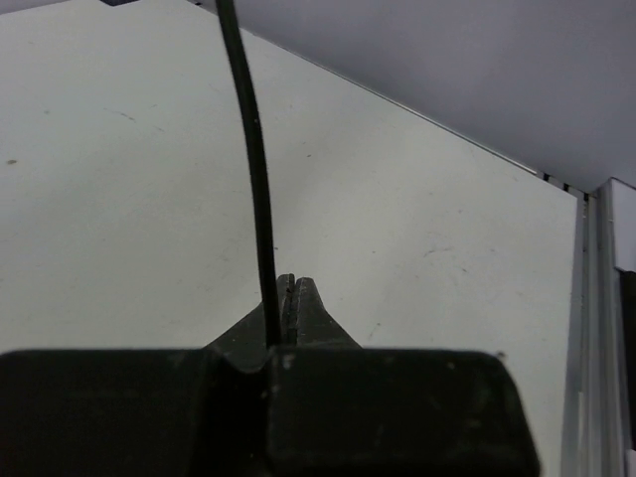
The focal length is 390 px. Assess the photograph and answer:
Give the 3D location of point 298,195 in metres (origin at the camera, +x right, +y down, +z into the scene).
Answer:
(-0.014, -0.044, 0.375)

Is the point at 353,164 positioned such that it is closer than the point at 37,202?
No

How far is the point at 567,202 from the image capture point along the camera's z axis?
0.490 meters

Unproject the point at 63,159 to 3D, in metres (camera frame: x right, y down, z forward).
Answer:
(-0.218, -0.071, 0.332)

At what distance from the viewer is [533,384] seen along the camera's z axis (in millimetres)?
303

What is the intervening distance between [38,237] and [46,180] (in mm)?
61

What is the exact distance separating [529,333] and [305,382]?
365mm

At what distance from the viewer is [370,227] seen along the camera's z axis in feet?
1.216

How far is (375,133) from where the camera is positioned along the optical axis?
0.478 metres

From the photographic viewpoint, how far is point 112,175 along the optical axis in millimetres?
335

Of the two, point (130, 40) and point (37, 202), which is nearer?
point (37, 202)

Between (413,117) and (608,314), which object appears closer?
(608,314)

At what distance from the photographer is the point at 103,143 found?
35.7cm

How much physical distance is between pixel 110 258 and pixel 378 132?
1.104 ft

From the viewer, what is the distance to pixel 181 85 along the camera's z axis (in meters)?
0.445

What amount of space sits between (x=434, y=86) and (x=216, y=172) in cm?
36.9

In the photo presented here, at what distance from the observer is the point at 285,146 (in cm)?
41.8

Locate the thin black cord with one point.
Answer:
(254,149)
